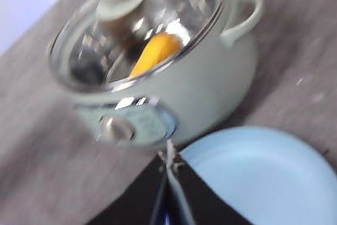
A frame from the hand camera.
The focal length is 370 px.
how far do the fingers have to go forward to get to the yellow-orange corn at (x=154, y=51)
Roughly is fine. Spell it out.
Fourteen inches.
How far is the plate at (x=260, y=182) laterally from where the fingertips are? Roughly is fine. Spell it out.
Right four inches.
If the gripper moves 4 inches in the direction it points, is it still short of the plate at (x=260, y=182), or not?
Yes.
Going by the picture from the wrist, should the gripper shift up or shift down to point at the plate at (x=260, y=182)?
Down.
